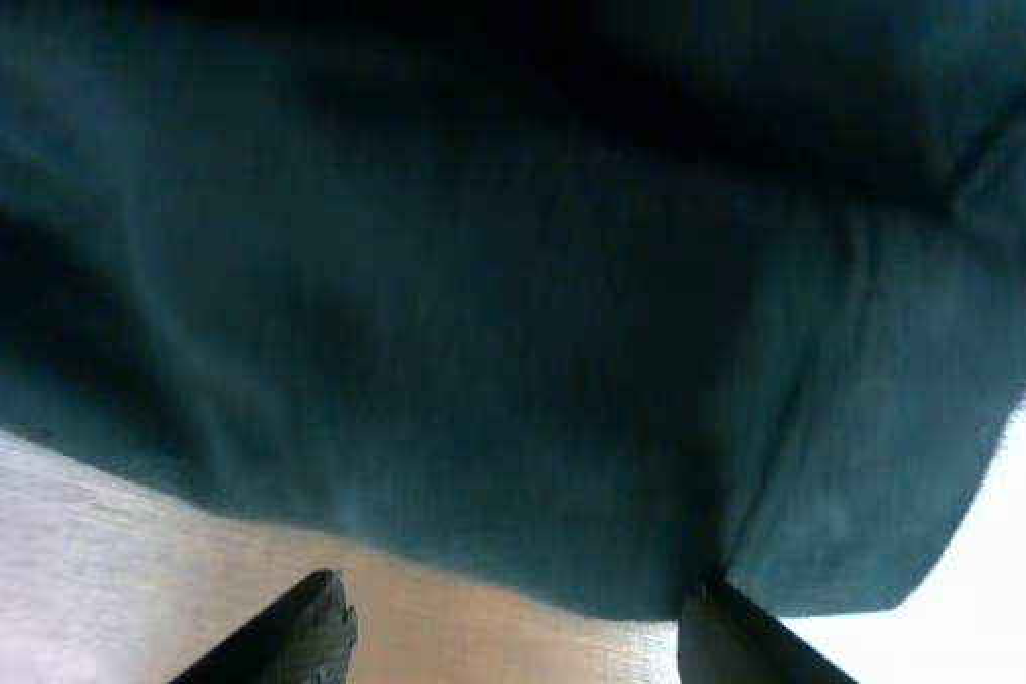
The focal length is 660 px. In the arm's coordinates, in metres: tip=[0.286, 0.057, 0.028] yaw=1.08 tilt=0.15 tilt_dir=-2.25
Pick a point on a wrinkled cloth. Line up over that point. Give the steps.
Wrinkled cloth: at (571, 296)
Spot straight below the gripper: (541, 472)
Error right in the picture: about 0.005 m
Error up in the picture: about 0.035 m
Picture right, in the arm's axes = (cos(yaw), sin(yaw)) = (cos(1.08), sin(1.08)) = (0.471, 0.882)
Picture up, in the arm's axes = (-sin(yaw), cos(yaw)) = (-0.882, 0.471)
Move = error right * picture right + error up * picture up = 0.005 * (0.471, 0.882) + 0.035 * (-0.882, 0.471) = (-0.029, 0.021) m
Goal = tip + move = (0.286, 0.057) + (-0.029, 0.021) = (0.257, 0.078) m
Length of the move = sqrt((-0.029)^2 + 0.021^2) = 0.036 m
Lined up to begin with (within 0.02 m)? 0.036 >= 0.02, so no
